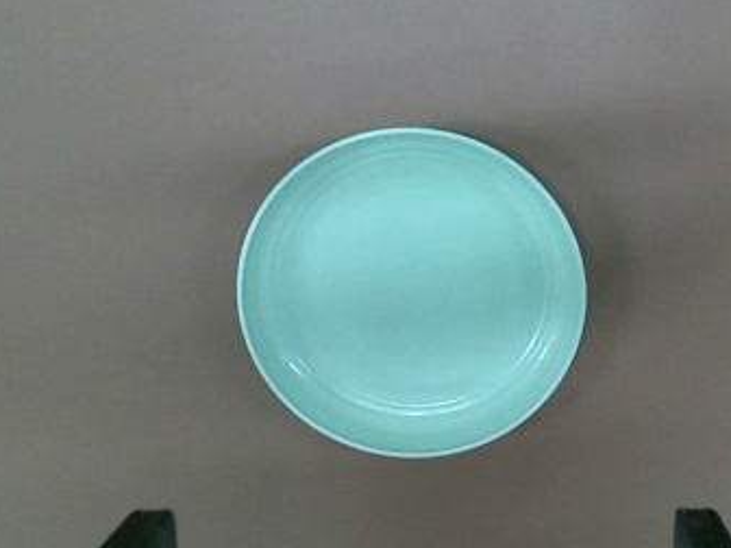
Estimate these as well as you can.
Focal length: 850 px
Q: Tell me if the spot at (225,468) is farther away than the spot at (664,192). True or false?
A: True
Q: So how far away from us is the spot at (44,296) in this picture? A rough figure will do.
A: Maybe 21 inches.
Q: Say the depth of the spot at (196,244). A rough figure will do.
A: Roughly 20 inches from the viewpoint.
